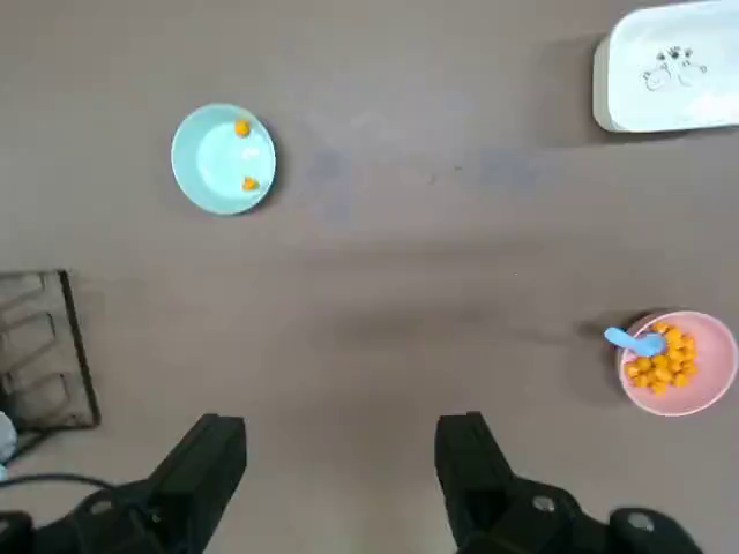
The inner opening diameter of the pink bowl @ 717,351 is 13 centimeters.
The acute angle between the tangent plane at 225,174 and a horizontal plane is 2 degrees.
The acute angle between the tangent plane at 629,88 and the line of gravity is 87 degrees.
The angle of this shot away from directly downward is 12 degrees.
